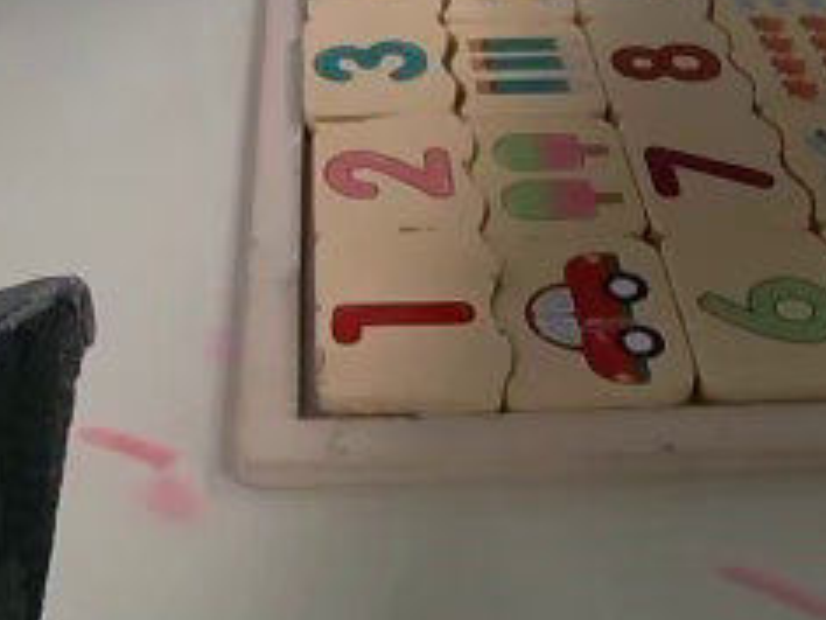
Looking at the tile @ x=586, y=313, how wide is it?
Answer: 1.0 inches
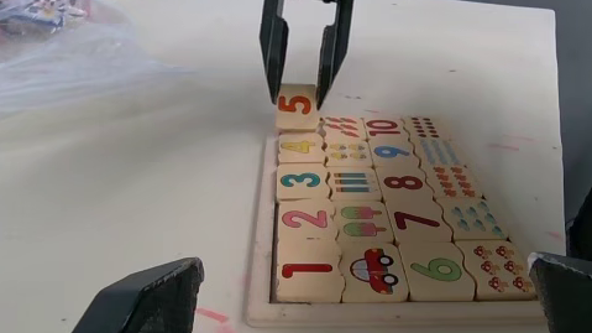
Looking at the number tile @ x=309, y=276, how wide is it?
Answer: 1.1 inches
